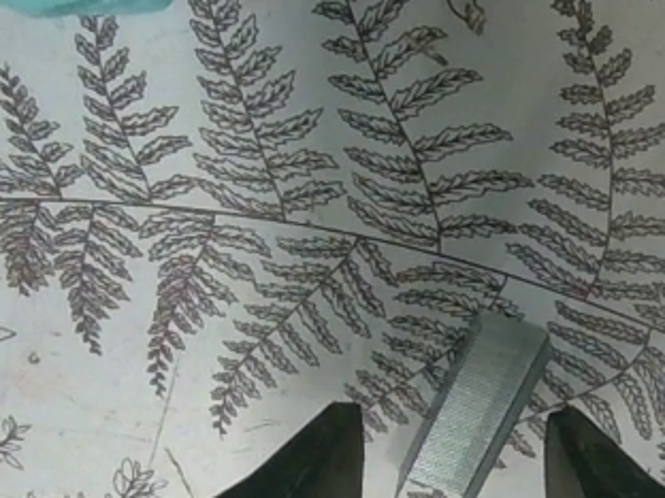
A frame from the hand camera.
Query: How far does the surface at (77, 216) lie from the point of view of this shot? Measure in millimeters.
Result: Approximately 154 mm.
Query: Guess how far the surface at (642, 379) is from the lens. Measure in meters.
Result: Approximately 0.147 m.
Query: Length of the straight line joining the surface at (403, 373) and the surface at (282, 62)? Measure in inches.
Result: Approximately 2.1 in.
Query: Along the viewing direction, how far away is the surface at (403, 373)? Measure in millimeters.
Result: Approximately 154 mm.
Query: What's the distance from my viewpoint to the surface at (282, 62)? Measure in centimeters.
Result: Approximately 13.9 cm.
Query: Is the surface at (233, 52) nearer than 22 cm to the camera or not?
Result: Yes.
